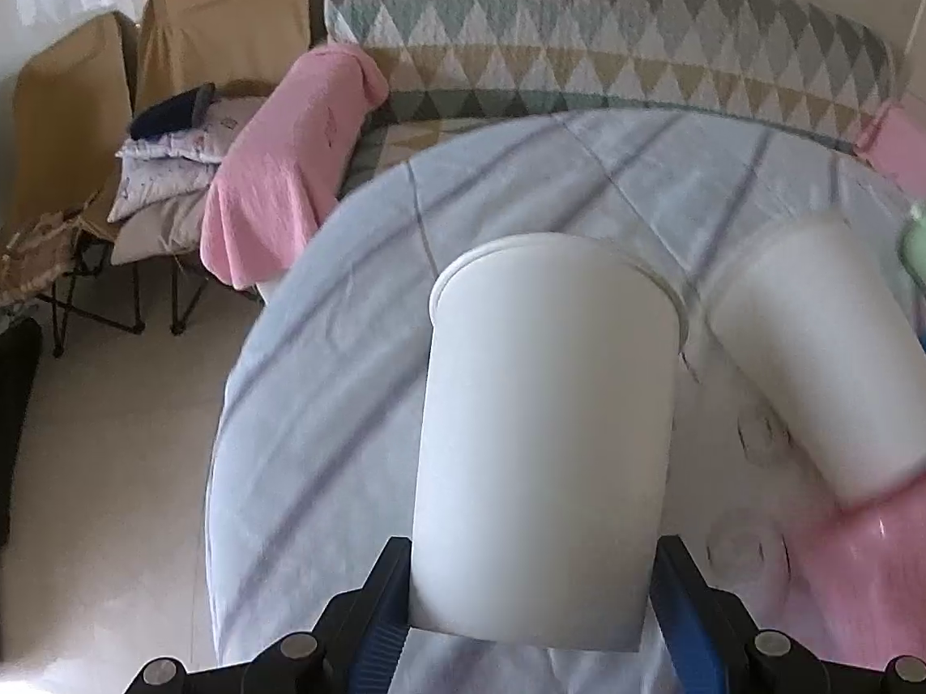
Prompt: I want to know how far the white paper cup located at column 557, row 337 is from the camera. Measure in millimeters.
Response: 102

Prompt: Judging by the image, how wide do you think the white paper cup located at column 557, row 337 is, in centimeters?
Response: 5.5

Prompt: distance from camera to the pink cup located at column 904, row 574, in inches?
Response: 3.7

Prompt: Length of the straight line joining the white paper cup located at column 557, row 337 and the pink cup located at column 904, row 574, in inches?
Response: 4.0

